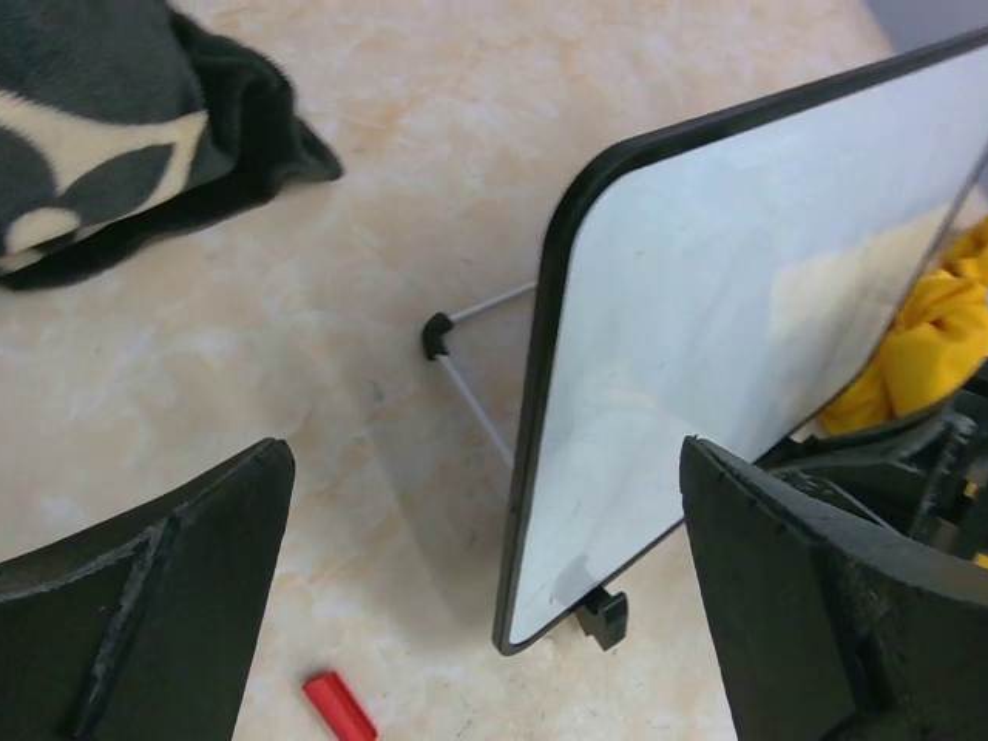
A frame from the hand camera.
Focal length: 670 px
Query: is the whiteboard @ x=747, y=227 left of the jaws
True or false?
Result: false
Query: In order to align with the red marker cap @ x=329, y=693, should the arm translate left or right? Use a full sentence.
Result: In this image, the red marker cap @ x=329, y=693 sits on the gripper's left.
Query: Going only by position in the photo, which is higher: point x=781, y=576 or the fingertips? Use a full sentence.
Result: The fingertips are higher in the photo.
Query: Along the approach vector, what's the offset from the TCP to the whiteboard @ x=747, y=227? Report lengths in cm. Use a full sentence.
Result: Depth-wise, along the approach, the whiteboard @ x=747, y=227 lies in front of the fingers by 7.3 centimetres.
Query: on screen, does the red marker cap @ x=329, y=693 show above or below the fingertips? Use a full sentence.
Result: In the picture, the red marker cap @ x=329, y=693 is below the fingertips.
